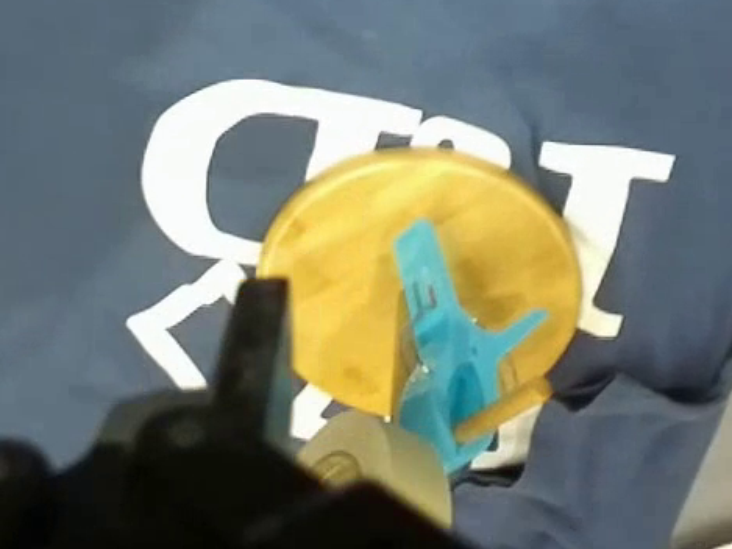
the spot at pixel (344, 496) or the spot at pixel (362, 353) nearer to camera the spot at pixel (344, 496)
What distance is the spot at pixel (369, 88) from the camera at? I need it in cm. 52.1 centimeters
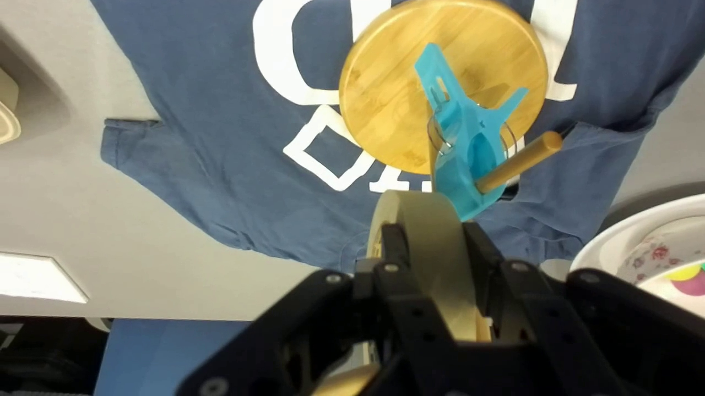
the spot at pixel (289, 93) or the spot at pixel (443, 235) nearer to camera the spot at pixel (443, 235)
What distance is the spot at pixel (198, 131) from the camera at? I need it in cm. 38.5 centimeters
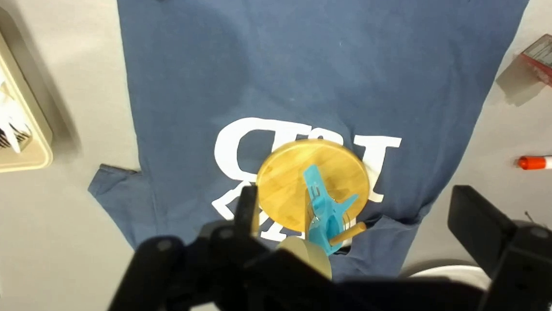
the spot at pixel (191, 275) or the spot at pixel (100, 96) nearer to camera the spot at pixel (191, 275)
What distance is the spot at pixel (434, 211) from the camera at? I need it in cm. 52.4 centimeters
